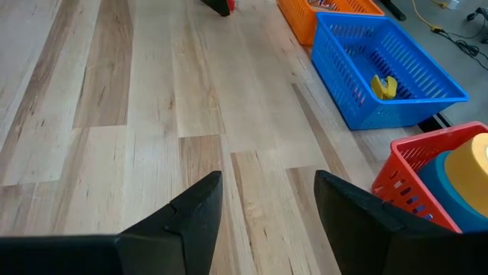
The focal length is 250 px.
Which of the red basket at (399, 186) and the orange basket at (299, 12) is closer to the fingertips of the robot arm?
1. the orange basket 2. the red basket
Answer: 2. the red basket
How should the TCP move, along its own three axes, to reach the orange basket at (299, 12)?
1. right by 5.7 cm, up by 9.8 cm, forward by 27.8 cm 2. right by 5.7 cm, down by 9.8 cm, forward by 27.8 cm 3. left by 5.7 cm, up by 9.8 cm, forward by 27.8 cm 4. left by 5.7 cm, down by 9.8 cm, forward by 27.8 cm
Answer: 1. right by 5.7 cm, up by 9.8 cm, forward by 27.8 cm
